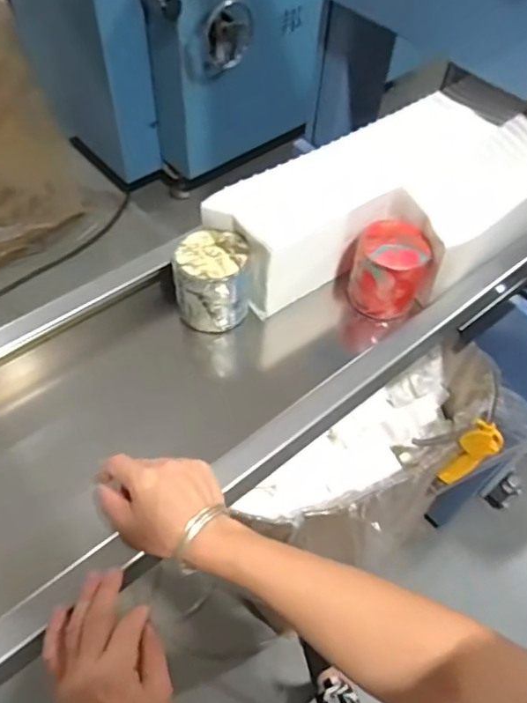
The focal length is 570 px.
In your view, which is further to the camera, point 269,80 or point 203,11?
point 269,80

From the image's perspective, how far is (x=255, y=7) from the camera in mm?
1687

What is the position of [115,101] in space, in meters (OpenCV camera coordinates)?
(-0.460, -0.772, 1.770)

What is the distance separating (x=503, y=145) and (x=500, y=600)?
1180 millimetres

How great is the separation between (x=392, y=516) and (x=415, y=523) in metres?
0.630

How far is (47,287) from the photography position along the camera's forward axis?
6.232ft

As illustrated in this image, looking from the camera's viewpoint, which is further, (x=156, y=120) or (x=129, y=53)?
(x=156, y=120)

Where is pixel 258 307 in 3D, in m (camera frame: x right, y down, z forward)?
(-0.006, -0.054, 0.713)

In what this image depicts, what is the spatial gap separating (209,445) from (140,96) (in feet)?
4.067

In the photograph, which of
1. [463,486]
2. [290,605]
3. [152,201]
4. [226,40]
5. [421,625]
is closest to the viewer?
[421,625]

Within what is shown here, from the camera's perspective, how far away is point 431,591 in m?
1.480

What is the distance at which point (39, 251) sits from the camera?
1.928 meters

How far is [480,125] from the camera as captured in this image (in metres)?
0.775

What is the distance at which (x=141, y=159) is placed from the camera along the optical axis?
77.14 inches

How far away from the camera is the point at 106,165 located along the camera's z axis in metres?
2.045

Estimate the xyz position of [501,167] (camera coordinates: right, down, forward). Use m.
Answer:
(0.306, -0.236, 0.737)

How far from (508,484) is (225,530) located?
1190 millimetres

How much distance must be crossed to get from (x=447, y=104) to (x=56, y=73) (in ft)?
5.291

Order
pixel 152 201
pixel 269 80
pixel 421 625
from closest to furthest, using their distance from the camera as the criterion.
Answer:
1. pixel 421 625
2. pixel 269 80
3. pixel 152 201

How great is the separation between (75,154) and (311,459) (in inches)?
57.32

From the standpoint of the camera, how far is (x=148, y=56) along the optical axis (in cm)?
171.0

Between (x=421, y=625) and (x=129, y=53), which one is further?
(x=129, y=53)

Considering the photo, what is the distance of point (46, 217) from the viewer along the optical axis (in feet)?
5.920
